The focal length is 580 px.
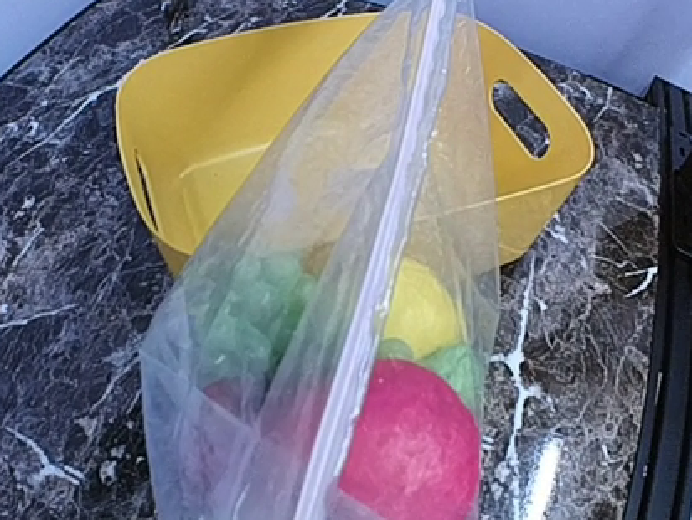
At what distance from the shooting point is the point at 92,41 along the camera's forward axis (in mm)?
598

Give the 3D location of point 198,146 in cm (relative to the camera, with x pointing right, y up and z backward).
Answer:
(-12.1, 9.6, -46.4)

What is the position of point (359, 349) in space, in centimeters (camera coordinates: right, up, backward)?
(0.2, -1.6, -10.2)

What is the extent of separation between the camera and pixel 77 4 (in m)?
0.65

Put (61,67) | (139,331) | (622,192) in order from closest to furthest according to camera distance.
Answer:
(139,331)
(622,192)
(61,67)

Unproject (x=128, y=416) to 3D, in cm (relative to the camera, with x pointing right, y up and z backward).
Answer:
(-14.3, -10.3, -35.0)

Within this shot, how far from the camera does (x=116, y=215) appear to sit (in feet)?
1.47

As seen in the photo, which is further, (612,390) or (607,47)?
(607,47)

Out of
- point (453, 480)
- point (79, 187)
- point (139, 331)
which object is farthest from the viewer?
point (79, 187)

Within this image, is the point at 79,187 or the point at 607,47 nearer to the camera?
the point at 79,187

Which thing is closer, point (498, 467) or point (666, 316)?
point (498, 467)

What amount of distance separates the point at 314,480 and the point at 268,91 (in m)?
0.41

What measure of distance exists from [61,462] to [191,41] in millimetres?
473

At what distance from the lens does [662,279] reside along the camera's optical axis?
18.41 inches

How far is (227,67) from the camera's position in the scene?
42.6 cm

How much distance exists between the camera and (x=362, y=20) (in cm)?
44.4

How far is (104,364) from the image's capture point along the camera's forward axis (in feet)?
1.21

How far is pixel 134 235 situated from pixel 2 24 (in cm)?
36.2

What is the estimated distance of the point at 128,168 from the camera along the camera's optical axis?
324 mm

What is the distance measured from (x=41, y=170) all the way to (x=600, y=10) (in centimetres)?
67.6

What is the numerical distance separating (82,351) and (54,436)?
0.218 feet

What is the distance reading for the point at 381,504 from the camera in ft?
0.51

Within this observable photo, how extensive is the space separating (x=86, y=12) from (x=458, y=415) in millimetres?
689
